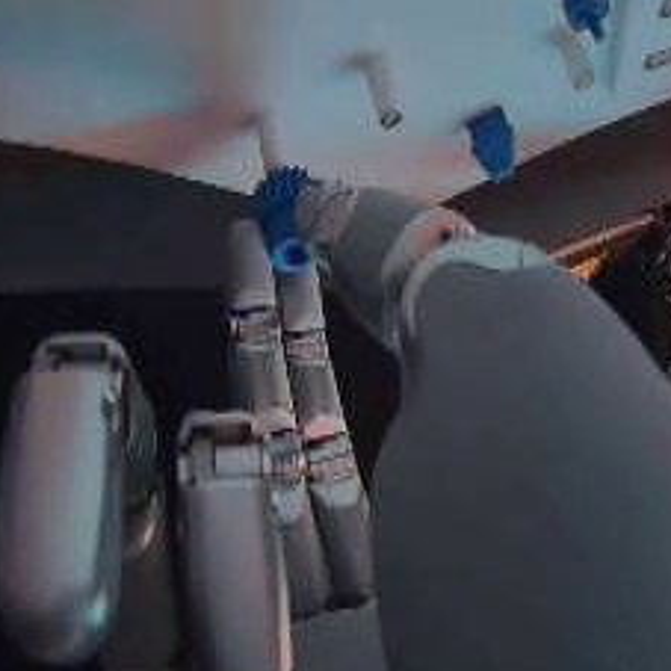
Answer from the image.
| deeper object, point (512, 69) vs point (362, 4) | point (512, 69) |
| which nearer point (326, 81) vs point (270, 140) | point (326, 81) |
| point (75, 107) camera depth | 9.5 cm |
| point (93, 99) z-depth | 9.6 cm |
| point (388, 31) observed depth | 10.9 cm |
